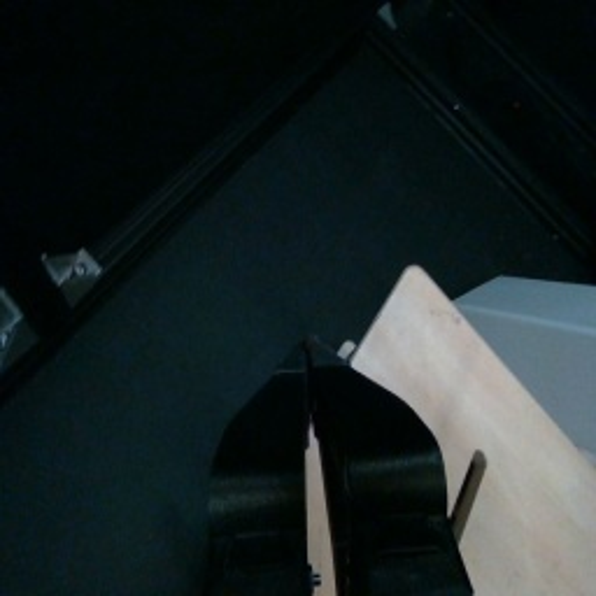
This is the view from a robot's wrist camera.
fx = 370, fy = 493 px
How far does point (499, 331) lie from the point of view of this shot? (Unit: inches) I'd estimate 10.7 in.
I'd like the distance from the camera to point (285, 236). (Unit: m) Around 0.320 m.
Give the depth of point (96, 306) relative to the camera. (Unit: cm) Around 25.6 cm.
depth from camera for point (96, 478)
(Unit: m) Close to 0.228 m.
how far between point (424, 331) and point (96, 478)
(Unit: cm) I'd say 20.9 cm.
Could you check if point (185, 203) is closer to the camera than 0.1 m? no
